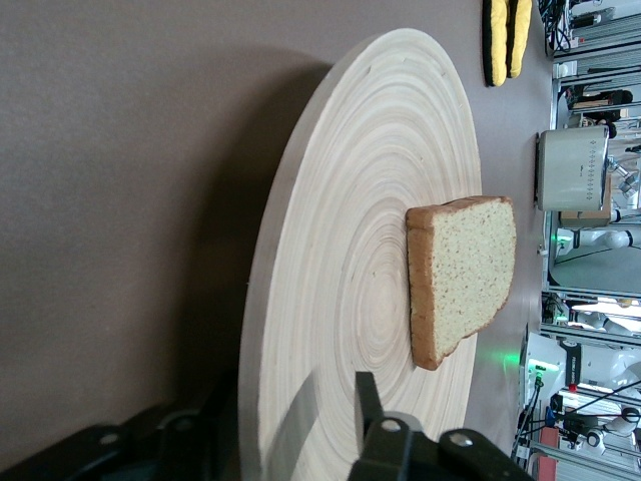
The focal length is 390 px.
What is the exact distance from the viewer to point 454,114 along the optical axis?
0.866 ft

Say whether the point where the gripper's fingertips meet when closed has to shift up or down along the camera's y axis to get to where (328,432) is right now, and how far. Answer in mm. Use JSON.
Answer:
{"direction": "down", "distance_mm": 24}

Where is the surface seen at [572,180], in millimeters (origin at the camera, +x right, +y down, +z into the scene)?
(727, -187, 1125)

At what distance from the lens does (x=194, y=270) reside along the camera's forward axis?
0.442ft

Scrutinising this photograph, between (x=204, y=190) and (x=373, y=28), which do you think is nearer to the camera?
(x=204, y=190)

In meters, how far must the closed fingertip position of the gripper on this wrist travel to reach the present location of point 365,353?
0.068

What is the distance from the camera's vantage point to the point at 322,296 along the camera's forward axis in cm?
17.1

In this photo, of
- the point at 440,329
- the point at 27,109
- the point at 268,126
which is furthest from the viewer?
the point at 440,329

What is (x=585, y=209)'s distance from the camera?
1.136 m

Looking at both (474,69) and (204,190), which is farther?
(474,69)

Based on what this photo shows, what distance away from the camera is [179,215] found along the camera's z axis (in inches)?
5.05

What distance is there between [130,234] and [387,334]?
7.03 inches

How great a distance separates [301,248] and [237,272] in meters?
0.034

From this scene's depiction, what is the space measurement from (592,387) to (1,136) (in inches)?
52.55

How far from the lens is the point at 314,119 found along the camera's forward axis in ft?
0.381

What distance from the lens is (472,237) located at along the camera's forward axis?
29.0 centimetres

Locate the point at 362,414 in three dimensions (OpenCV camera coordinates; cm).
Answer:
(1.3, 5.6, 12.8)

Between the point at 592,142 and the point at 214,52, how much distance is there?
4.070ft

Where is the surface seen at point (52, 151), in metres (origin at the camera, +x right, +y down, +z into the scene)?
(-0.067, -0.023, 0.096)

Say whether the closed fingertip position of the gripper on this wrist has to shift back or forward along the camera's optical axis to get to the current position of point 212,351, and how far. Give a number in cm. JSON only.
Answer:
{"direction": "back", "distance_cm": 2.1}

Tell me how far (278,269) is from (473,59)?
46.1 cm

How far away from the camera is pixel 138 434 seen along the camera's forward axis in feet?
0.396

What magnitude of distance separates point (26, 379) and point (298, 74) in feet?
0.501

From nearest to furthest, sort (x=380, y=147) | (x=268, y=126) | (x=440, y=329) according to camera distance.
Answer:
(x=268, y=126) → (x=380, y=147) → (x=440, y=329)

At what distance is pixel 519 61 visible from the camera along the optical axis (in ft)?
1.845

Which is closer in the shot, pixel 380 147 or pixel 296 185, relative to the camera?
pixel 296 185

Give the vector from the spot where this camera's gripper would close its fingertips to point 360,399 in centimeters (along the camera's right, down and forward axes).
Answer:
(2.3, -0.8, -2.7)
